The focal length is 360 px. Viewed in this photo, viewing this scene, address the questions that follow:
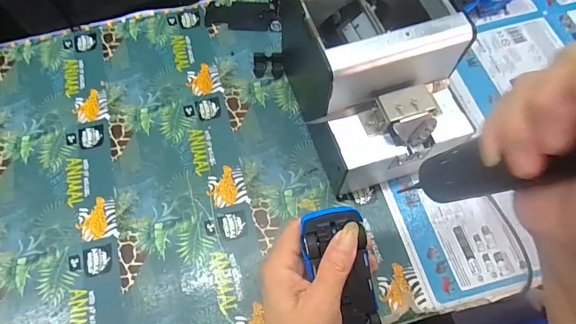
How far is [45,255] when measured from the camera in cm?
36.5

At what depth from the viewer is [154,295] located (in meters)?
0.35

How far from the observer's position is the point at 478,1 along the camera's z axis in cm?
45.6

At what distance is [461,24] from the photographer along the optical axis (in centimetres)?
29.2

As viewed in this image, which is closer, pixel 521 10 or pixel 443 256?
pixel 443 256

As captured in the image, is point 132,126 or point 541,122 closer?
point 541,122

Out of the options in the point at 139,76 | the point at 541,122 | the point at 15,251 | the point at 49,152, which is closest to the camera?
the point at 541,122

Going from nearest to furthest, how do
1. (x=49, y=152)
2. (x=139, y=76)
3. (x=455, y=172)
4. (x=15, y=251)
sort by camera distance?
(x=455, y=172) → (x=15, y=251) → (x=49, y=152) → (x=139, y=76)

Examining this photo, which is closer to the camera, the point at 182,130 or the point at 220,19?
the point at 182,130

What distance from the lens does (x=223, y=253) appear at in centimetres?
36.7

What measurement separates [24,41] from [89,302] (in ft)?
1.17

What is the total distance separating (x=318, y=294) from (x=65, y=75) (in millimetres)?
411

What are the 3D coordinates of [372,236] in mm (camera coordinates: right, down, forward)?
(85, 76, 374)

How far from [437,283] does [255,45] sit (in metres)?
0.34

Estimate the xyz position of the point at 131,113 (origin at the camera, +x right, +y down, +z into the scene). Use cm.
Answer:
(-19.0, -5.9, 42.9)

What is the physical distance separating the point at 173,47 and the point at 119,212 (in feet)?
0.73

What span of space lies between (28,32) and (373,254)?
51.0 centimetres

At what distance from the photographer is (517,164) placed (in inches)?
7.08

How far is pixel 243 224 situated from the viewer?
37.9cm

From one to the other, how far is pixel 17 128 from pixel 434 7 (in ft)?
1.55

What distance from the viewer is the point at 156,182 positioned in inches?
15.59

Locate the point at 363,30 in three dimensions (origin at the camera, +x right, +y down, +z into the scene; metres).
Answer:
(0.068, -0.120, 0.331)

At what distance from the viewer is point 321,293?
0.875 ft
